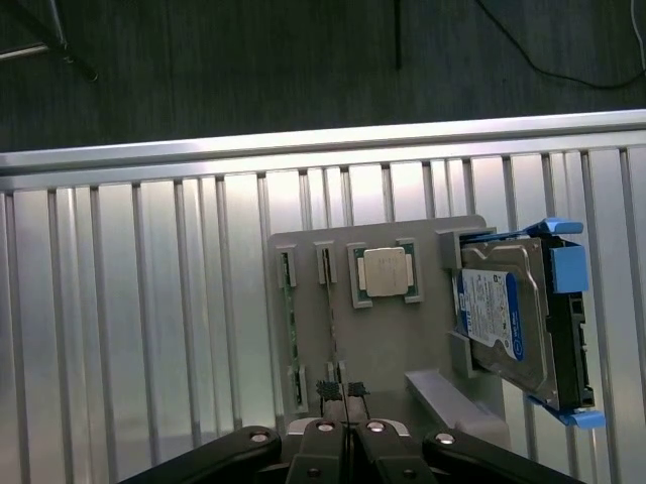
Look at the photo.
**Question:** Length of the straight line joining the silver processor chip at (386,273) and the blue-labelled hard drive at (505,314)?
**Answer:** Roughly 0.112 meters.

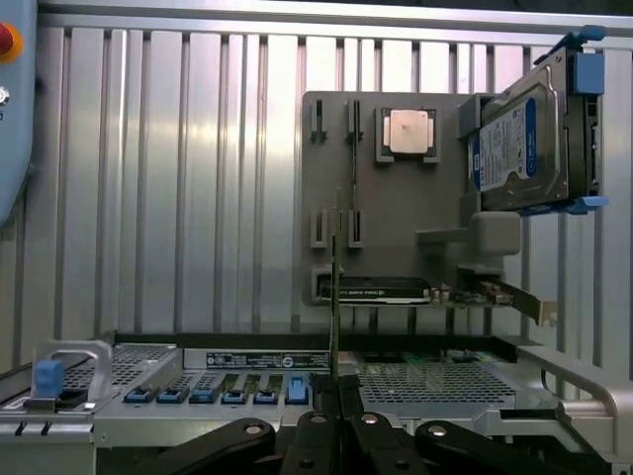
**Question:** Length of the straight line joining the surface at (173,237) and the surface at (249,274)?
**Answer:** Roughly 0.085 meters.

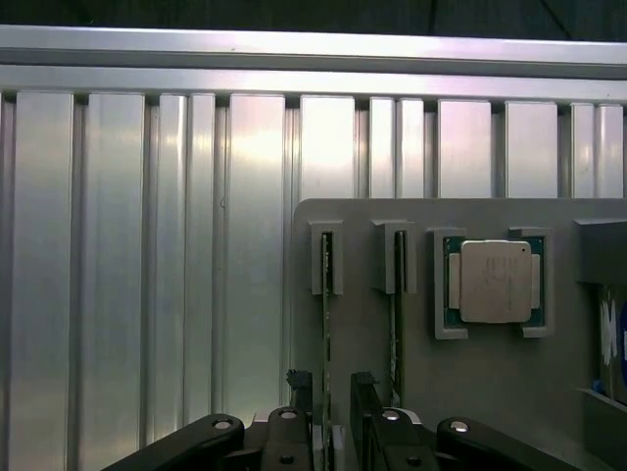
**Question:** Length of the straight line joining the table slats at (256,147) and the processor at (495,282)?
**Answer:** Roughly 0.148 meters.

